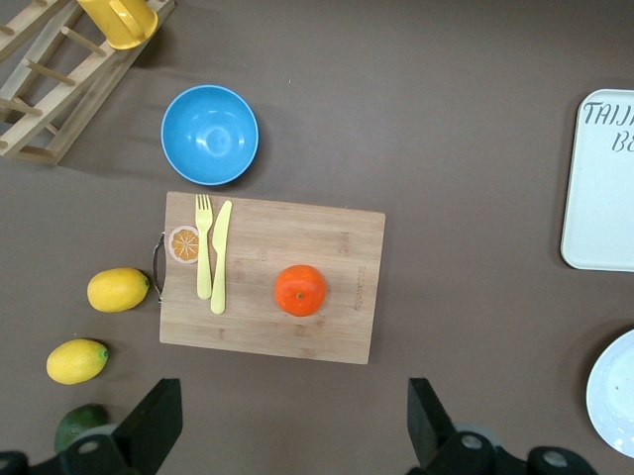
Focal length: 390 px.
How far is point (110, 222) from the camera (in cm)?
58.7
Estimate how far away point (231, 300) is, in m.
0.586
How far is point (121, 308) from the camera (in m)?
0.557
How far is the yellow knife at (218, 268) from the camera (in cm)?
59.4
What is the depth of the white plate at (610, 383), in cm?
61.0
